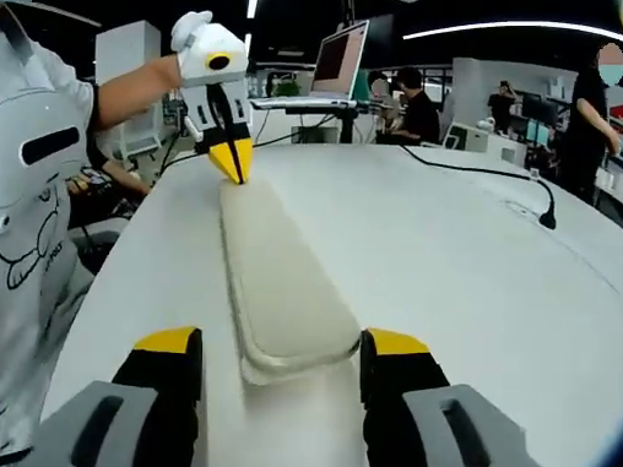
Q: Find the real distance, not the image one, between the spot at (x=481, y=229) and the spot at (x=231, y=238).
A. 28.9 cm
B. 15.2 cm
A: A
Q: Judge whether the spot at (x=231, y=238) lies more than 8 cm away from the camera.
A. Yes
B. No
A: A
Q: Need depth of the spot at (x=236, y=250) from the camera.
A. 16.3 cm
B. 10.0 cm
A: A
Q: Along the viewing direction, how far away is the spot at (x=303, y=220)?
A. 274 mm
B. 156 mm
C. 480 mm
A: A
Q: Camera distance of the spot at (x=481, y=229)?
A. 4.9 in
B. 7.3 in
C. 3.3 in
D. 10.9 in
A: D
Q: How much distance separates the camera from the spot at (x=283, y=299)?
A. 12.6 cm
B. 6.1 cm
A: A
